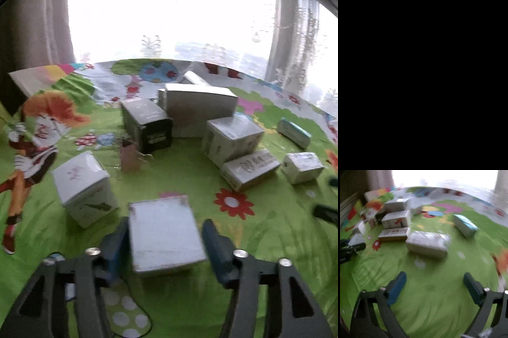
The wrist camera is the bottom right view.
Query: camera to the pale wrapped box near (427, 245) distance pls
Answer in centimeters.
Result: 12.2 cm
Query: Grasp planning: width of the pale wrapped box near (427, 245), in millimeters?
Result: 41 mm
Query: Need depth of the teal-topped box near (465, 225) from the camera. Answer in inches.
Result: 6.2 in
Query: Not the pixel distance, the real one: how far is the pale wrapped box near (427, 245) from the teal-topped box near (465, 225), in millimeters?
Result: 96 mm
